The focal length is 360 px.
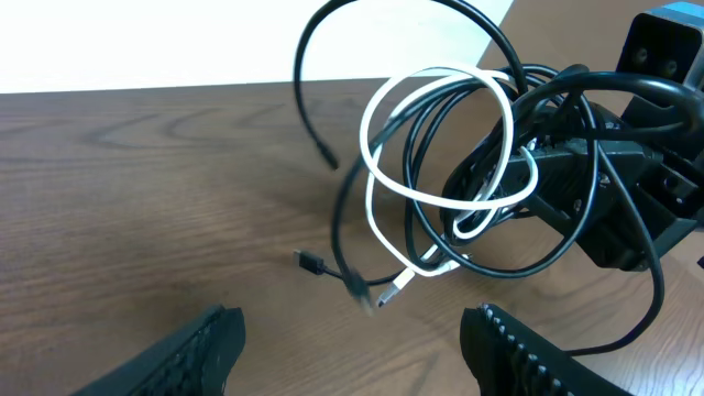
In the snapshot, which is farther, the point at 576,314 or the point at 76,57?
the point at 576,314

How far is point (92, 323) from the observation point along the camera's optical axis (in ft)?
1.066

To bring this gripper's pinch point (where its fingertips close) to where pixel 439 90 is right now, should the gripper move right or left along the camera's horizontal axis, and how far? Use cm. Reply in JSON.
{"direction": "right", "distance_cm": 4.2}

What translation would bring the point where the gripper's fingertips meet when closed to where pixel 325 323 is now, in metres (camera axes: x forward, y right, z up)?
(0.301, -0.032, -0.105)

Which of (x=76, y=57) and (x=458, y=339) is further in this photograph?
(x=76, y=57)

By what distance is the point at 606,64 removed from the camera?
728mm

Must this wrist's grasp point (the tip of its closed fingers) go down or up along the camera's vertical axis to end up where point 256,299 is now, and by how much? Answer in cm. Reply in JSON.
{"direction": "down", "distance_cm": 7.6}

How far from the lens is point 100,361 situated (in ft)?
1.014

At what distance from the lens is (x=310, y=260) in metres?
0.438

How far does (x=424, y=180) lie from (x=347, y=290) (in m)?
0.269

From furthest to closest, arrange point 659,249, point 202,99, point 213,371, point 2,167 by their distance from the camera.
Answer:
point 202,99 → point 2,167 → point 659,249 → point 213,371

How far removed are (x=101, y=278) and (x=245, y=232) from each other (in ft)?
0.498

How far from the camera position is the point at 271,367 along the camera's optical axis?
35.0 centimetres

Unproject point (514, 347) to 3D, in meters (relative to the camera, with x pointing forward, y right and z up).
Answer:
(0.073, 0.033, -0.030)

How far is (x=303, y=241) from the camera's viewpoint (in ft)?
1.504

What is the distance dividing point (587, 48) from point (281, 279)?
786 mm

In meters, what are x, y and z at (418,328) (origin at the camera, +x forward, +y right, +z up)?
(0.430, 0.077, -0.156)

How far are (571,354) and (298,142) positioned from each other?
19.63 inches

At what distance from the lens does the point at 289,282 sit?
1.363ft

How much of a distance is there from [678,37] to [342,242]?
37.6cm

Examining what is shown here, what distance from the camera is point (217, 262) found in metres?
0.403

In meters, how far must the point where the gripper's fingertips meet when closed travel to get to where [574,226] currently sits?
0.161

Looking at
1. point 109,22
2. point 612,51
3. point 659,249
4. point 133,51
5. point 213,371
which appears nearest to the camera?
point 213,371

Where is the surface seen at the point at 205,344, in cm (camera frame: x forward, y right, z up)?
(7.7, -3.3, -3.2)

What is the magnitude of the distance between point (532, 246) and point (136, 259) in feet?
1.891

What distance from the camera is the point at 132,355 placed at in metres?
0.319

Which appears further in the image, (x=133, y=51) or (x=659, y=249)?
(x=133, y=51)
